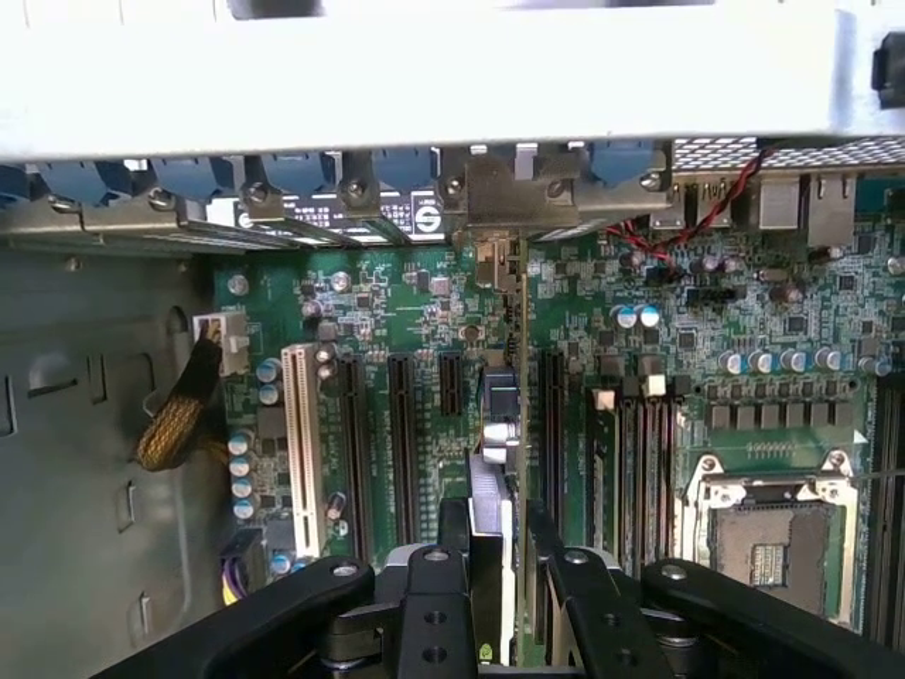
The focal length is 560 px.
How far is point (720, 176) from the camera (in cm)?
19.1
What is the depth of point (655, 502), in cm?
23.5
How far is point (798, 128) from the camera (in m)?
0.074
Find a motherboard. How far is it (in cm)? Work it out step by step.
Position in the image: (699, 396)
Edge pixels: (230, 456), (876, 403)
Span in pixels = √((876 − 230)² + (456 − 403)²) = 648 px
Real span ≈ 27.2 cm
Distance = focal length × real span ÷ span in pixels = 560 × 27.2 ÷ 648 = 23.5 cm
